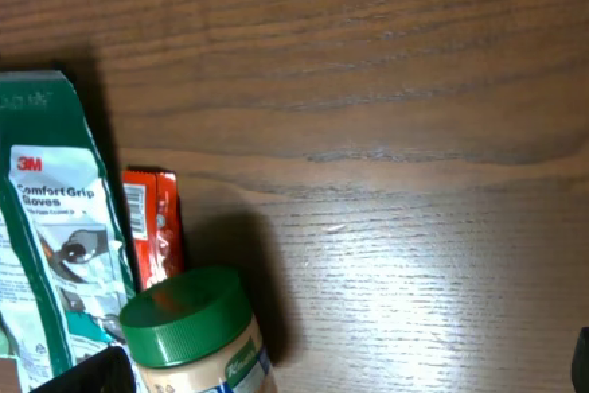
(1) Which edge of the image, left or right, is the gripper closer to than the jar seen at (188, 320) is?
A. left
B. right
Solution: B
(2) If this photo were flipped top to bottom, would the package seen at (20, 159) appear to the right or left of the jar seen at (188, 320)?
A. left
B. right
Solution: A
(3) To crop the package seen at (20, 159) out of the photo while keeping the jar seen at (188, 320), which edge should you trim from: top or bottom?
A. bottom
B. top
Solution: B
